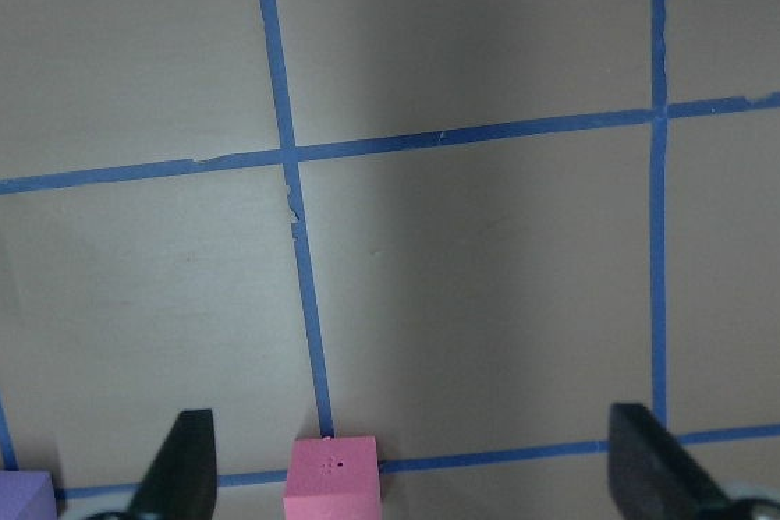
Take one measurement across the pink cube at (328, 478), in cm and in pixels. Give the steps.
Actual span ≈ 6.2 cm
Edge pixels: (287, 478), (378, 478)
Span in the image = 378 − 287 = 91 px
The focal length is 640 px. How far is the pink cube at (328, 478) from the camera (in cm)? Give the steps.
Depth = focal length × actual span ÷ span in the image = 640 × 6.2 ÷ 91 = 43.6 cm
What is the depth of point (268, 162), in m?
0.43
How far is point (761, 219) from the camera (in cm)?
43.0
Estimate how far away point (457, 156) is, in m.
0.42
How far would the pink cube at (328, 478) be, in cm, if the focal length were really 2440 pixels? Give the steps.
Depth = focal length × actual span ÷ span in the image = 2440 × 6.2 ÷ 91 = 166.2 cm
